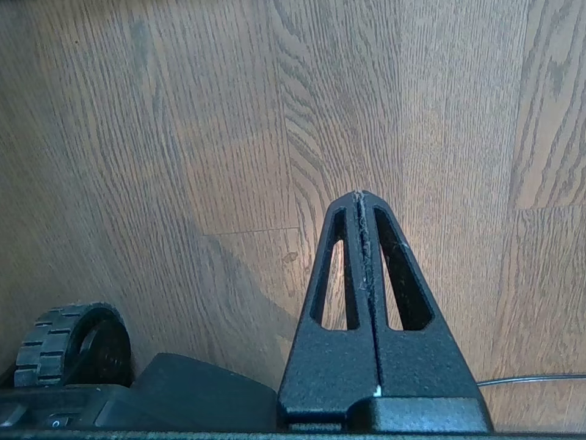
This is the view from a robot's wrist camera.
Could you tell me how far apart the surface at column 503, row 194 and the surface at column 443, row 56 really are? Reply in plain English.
Just about 6.7 in.
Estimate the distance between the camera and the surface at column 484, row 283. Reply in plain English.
It's 18.8 in away.
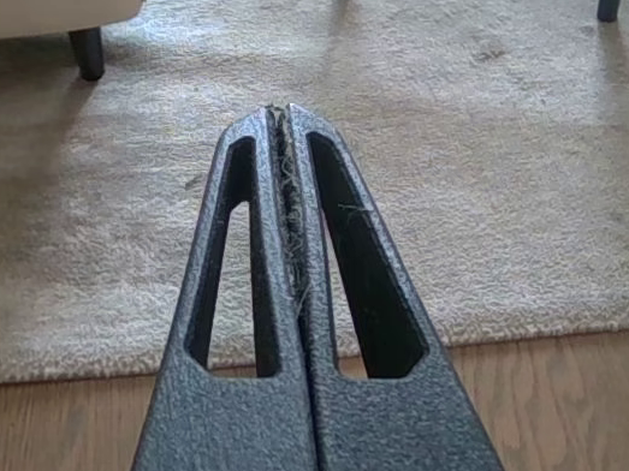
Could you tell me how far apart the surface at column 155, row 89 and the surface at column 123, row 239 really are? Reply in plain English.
Just about 9.8 in.
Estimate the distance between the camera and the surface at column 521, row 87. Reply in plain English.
It's 41.0 in away.
